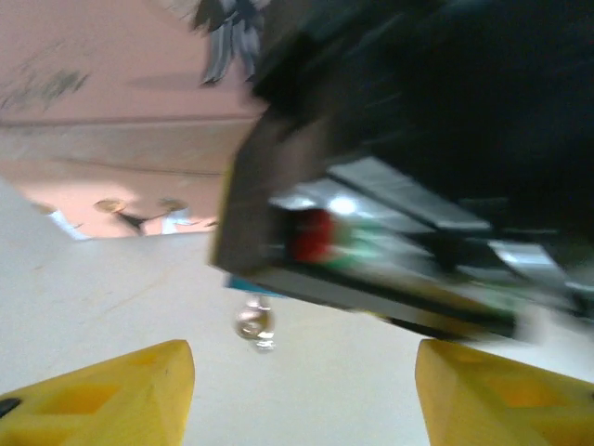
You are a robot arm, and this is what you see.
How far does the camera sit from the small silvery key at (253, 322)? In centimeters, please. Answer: Approximately 17.6 centimeters.
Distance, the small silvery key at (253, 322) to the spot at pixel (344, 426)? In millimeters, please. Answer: Approximately 60 millimeters.
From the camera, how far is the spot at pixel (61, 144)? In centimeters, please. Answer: Approximately 12.1 centimeters.
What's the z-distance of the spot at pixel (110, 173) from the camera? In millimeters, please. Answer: Approximately 141 millimeters.
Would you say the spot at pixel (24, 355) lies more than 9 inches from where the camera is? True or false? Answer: False.
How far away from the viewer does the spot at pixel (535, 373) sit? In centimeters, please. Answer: Approximately 7.0 centimeters.
